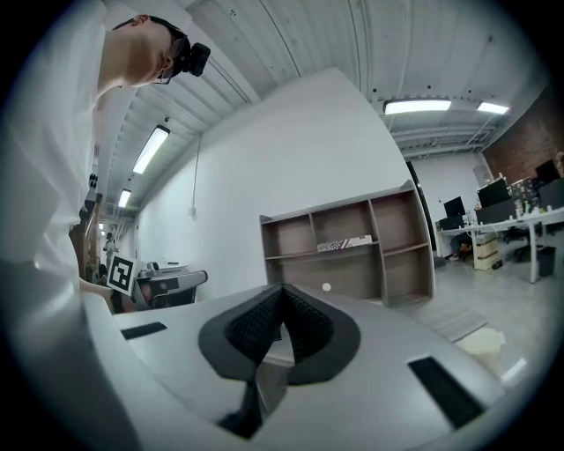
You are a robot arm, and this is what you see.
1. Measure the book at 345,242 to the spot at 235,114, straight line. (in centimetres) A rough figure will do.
195 cm
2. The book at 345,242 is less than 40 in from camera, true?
Yes
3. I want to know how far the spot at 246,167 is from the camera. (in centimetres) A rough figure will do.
113 cm
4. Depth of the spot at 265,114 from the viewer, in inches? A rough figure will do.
45 in
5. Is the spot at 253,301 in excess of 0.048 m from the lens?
Yes
